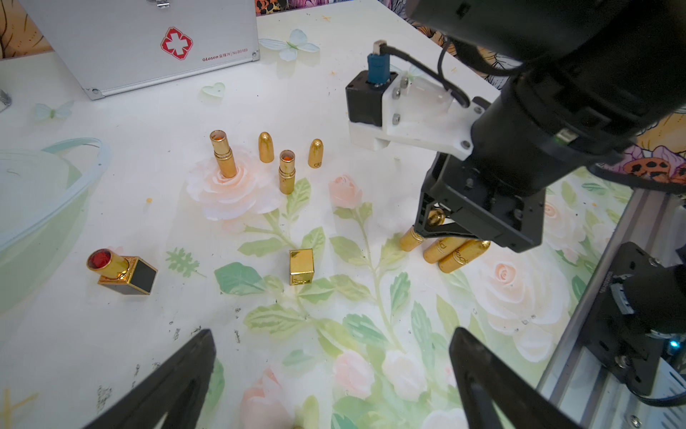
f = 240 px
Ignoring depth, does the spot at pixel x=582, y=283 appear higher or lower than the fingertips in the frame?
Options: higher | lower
higher

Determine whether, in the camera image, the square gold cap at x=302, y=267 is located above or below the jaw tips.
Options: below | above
above

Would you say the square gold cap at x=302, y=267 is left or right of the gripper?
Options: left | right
left

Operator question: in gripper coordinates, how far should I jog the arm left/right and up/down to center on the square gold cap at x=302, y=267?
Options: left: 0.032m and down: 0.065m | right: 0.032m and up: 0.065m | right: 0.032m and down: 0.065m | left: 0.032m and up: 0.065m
left: 0.032m and down: 0.065m

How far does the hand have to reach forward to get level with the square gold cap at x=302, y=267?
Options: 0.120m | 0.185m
0.120m

